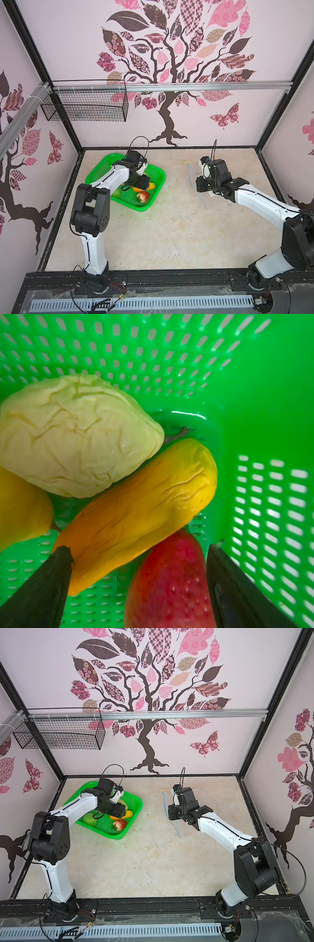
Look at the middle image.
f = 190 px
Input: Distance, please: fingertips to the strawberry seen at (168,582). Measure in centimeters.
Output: 4.3
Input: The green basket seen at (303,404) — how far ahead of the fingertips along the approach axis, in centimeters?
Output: 3.0
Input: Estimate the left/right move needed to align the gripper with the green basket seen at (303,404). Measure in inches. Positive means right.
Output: 3.3
